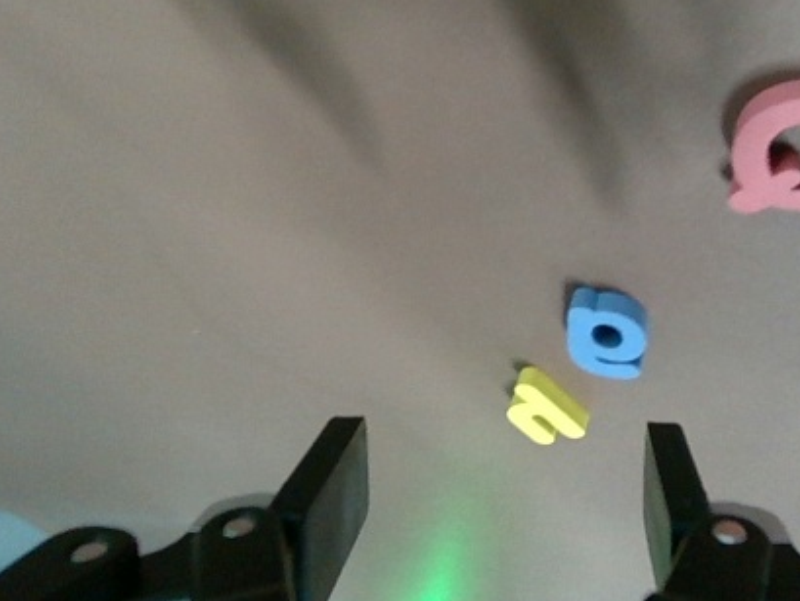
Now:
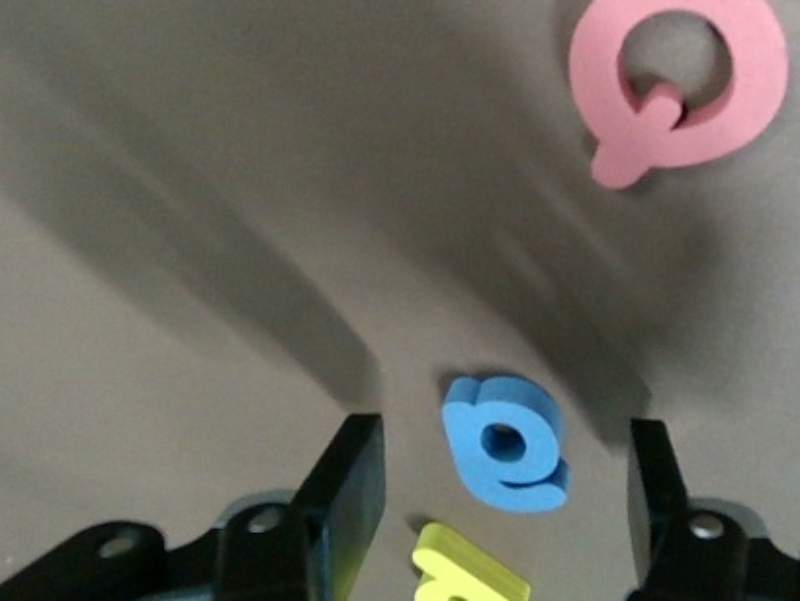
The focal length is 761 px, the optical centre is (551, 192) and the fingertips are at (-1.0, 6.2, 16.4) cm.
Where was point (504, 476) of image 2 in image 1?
[599, 354]
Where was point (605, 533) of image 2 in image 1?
[658, 396]
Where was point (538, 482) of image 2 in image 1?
[623, 362]
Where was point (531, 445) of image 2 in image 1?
[626, 341]
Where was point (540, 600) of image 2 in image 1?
[599, 425]
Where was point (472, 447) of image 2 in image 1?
[584, 335]
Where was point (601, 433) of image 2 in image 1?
[680, 343]
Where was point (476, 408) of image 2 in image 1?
[594, 313]
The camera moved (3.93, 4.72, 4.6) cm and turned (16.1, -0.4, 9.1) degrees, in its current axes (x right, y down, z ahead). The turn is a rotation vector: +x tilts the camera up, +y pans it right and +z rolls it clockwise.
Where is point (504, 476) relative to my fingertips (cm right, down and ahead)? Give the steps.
Same point in image 1: (599, 354)
Lens distortion: small
Corrected for the turn = (599, 354) rotated by (-16.1, 0.4, -9.1) degrees = (656, 586)
Disparity in x = 656 - 504 = 152 px
Pixels from centre = 656 - 551 = 105 px
Depth = (focal length * move right - pixels from centre * move ahead) / disparity = (761 * 3.93 - 105 * 4.6) / 152 = (2990.73 - 483) / 152 = 2507.73 / 152 = 16.5 cm
Right of the camera = (x - centre x) * depth / focal length = (504 - 551) * 16.5 / 761 = -1.0 cm
Down from the camera = (y - centre y) * depth / focal length = (476 - 192) * 16.5 / 761 = 6.2 cm
From the fingertips = (right, down, depth) - fingertips = (-1.0, 6.2, 16.5) - (-1.0, 6.2, 16.4) = (0.0, 0.0, 0.1) cm
Between the fingers? yes
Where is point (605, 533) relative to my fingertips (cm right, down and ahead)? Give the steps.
Same point in image 1: (658, 396)
Lens distortion: small
Corrected for the turn = (658, 396) rotated by (-16.1, 0.4, -9.1) degrees = (730, 627)
Disparity in x = 730 - 605 = 125 px
Pixels from centre = 730 - 551 = 179 px
Depth = (focal length * move right - pixels from centre * move ahead) / disparity = (761 * 3.93 - 179 * 4.6) / 125 = (2990.73 - 823.4) / 125 = 2167.33 / 125 = 17.3 cm
Right of the camera = (x - centre x) * depth / focal length = (605 - 551) * 17.3 / 761 = 1.2 cm
Down from the camera = (y - centre y) * depth / focal length = (533 - 192) * 17.3 / 761 = 7.8 cm
From the fingertips = (right, down, depth) - fingertips = (1.2, 7.8, 17.3) - (-1.0, 6.2, 16.4) = (2.2, 1.6, 0.9) cm
Between the fingers? maybe
